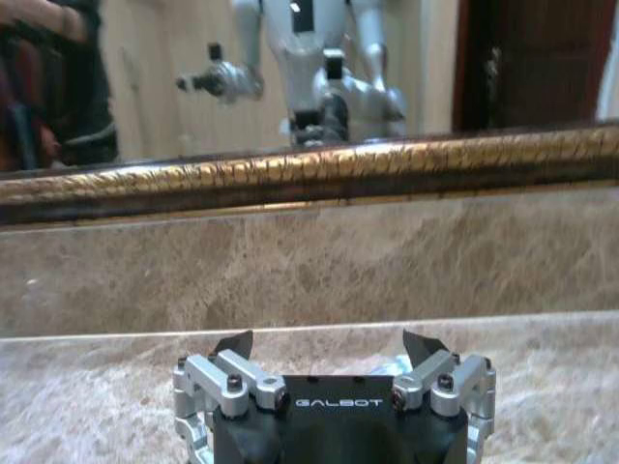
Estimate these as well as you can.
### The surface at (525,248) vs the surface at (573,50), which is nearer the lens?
surface at (525,248)

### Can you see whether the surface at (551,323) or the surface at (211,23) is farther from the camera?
surface at (211,23)

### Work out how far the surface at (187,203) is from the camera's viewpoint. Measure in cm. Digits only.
38.0

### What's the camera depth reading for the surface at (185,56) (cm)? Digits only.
259.9

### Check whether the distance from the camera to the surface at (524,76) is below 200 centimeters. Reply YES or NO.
YES

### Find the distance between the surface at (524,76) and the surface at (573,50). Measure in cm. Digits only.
30.2

